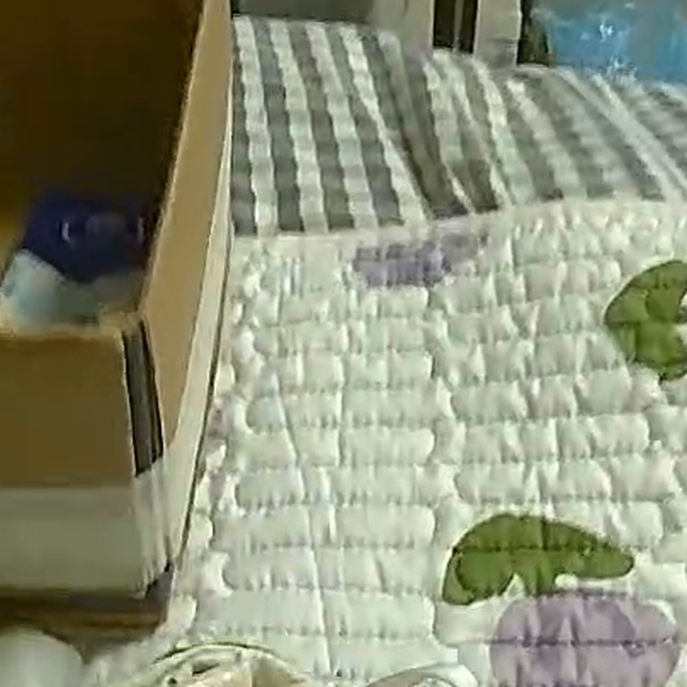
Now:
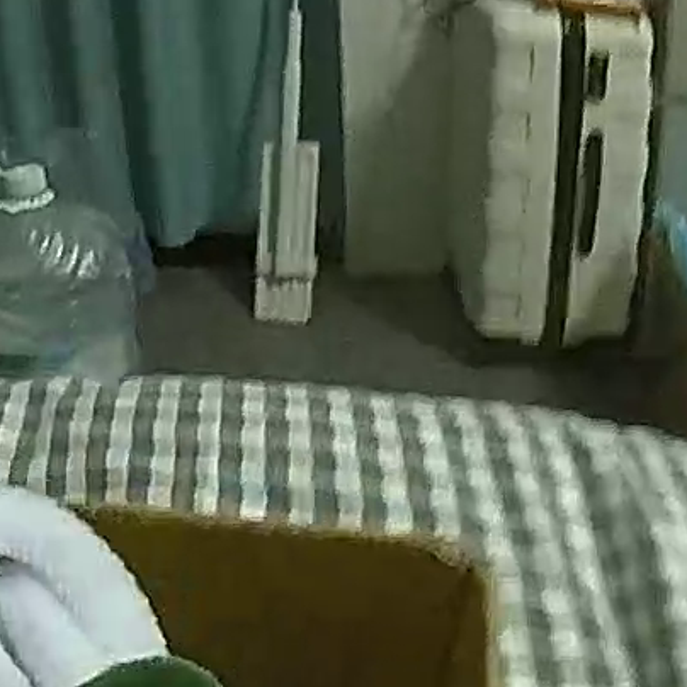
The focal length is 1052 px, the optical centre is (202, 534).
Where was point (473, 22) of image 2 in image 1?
out of view
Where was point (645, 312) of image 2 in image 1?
hidden
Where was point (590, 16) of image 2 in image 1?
out of view
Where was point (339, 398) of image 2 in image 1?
hidden
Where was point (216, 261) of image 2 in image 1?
hidden
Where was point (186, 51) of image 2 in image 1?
out of view
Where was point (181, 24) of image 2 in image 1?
out of view
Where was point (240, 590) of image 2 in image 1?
out of view
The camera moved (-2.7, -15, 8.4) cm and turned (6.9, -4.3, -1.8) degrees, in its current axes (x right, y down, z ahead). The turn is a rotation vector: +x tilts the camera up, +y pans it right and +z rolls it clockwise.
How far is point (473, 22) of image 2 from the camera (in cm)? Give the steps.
Match in image 1: out of view, so can't triangulate
Estimated depth: about 150.1 cm
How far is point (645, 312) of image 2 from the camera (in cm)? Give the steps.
Match in image 1: hidden, so can't triangulate
Estimated depth: about 159.6 cm
